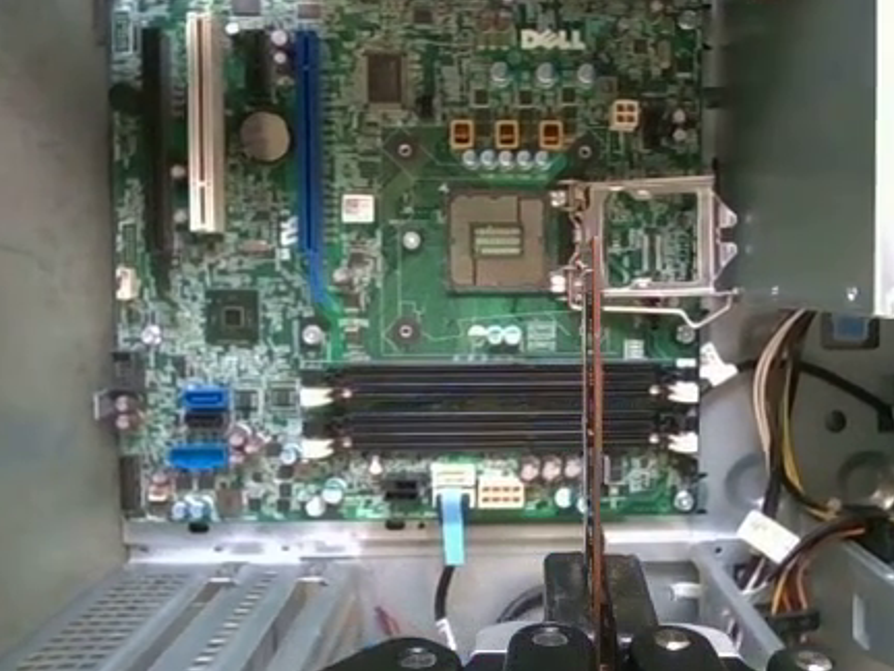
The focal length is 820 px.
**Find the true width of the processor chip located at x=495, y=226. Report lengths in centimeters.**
4.0 cm

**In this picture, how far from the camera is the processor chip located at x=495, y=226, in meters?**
0.341 m

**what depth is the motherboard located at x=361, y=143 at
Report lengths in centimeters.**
33.9 cm

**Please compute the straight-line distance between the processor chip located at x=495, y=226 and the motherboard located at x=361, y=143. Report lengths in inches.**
2.6 in

